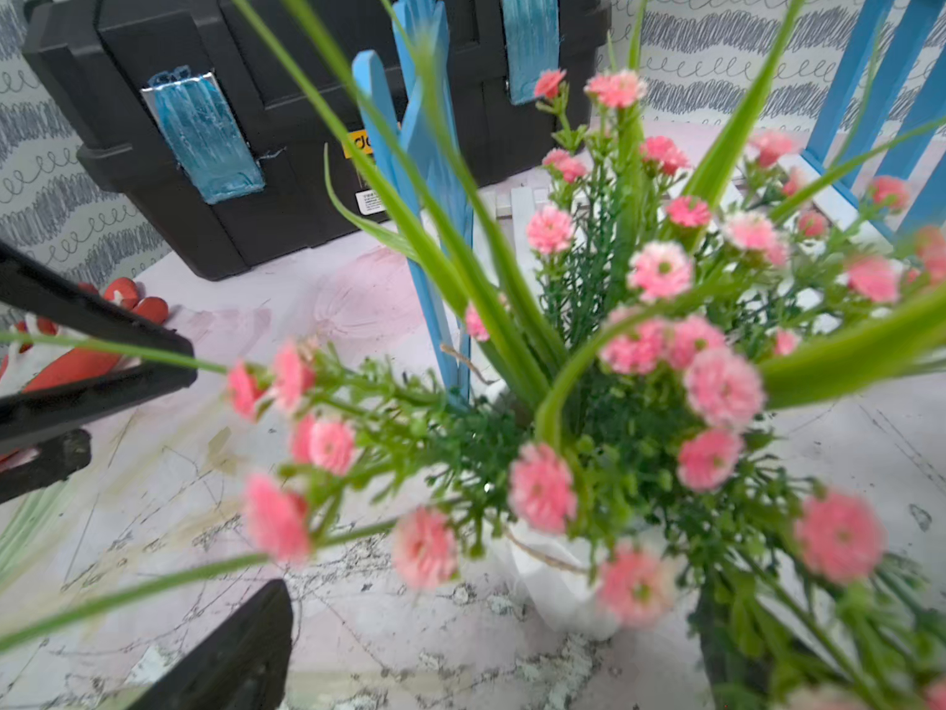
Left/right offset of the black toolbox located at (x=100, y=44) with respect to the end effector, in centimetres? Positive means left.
+23
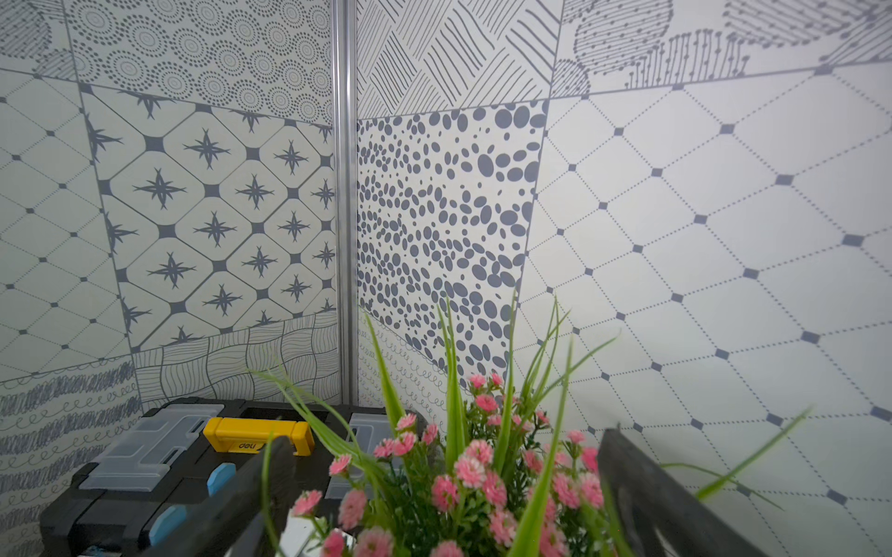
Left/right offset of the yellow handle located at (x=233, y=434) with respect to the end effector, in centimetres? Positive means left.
+25
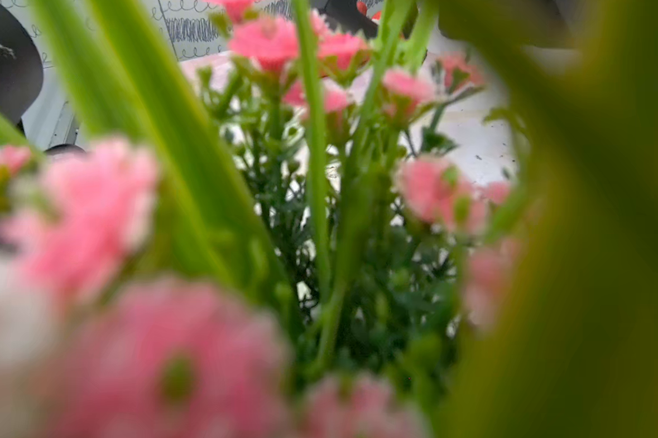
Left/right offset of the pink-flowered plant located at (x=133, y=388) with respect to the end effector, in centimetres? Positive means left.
+3
